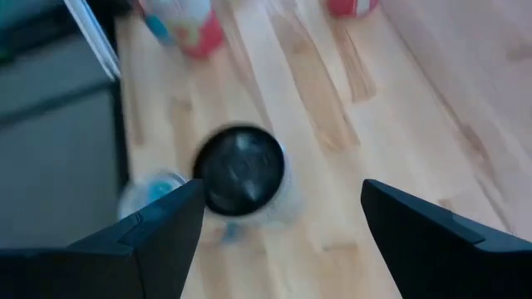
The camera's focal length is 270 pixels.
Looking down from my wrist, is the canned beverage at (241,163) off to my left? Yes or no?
Yes

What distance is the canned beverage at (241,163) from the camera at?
15.4cm

